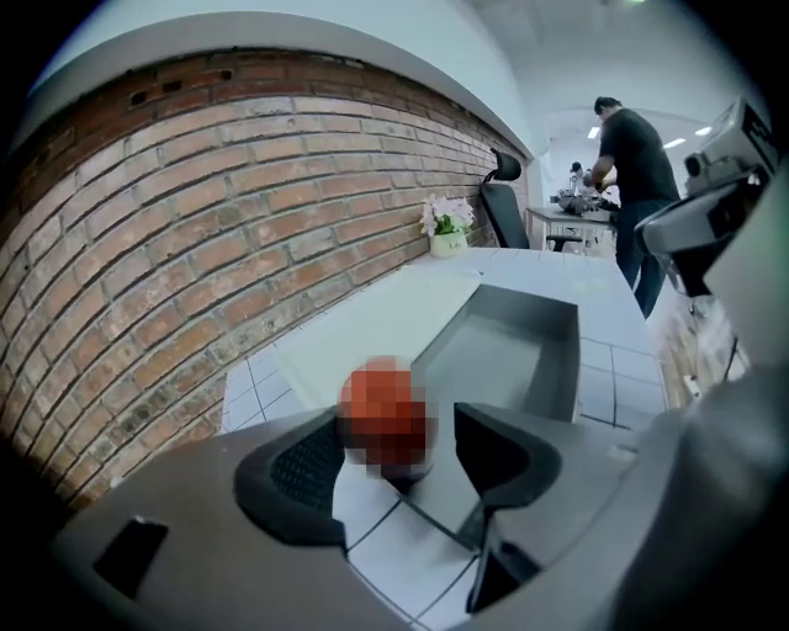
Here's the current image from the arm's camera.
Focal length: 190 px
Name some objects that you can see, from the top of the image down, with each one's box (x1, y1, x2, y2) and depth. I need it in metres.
black office chair: [480, 149, 582, 251], 0.866 m
potted flower: [420, 195, 473, 258], 0.510 m
white board: [275, 266, 481, 409], 0.199 m
gray tray: [402, 285, 579, 548], 0.207 m

